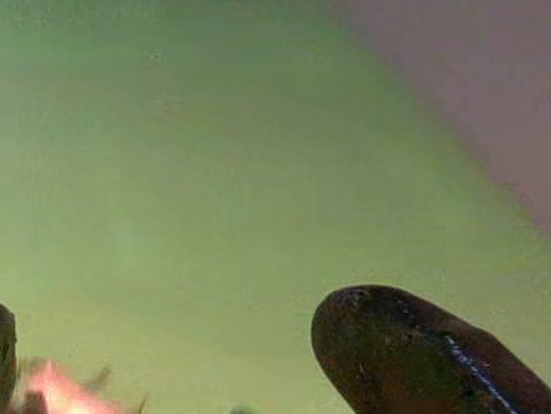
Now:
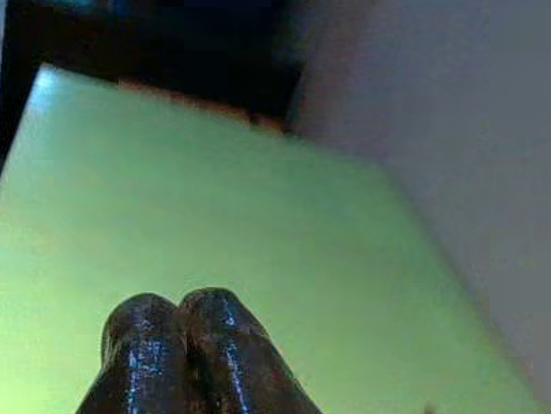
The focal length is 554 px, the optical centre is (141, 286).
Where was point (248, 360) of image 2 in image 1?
on the gripper
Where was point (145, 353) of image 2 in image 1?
on the gripper
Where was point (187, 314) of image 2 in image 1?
on the gripper
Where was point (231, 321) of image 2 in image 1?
on the gripper
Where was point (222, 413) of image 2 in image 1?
on the gripper
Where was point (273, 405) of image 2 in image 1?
on the gripper
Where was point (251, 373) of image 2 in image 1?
on the gripper
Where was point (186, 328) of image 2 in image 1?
on the gripper
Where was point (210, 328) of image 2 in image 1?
on the gripper
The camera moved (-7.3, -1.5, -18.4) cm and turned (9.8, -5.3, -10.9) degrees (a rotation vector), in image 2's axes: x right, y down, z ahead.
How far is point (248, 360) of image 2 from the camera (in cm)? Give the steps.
Same point in image 1: it moves with the camera, so can't triangulate
Depth ≈ 7.3 cm
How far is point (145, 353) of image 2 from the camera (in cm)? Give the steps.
Same point in image 1: it moves with the camera, so can't triangulate
Depth ≈ 7.2 cm
